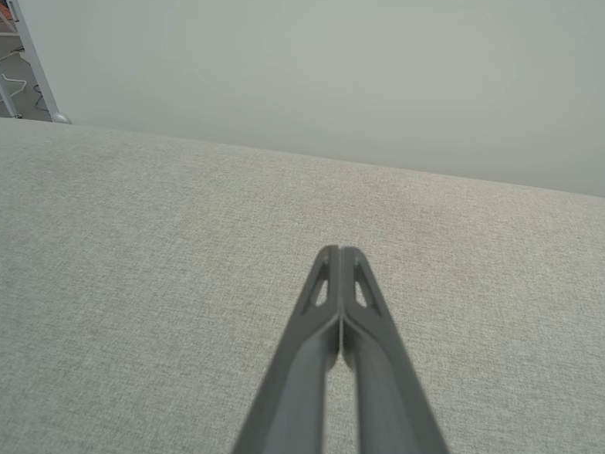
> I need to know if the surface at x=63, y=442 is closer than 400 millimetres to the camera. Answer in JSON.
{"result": true}
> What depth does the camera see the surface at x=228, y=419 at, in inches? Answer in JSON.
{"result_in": 8.4}
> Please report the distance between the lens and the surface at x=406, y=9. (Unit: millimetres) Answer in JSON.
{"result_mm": 504}
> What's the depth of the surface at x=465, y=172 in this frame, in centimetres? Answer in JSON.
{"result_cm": 62.2}
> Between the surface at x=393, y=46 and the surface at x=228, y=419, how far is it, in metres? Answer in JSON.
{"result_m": 0.522}
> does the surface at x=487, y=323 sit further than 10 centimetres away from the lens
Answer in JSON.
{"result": true}
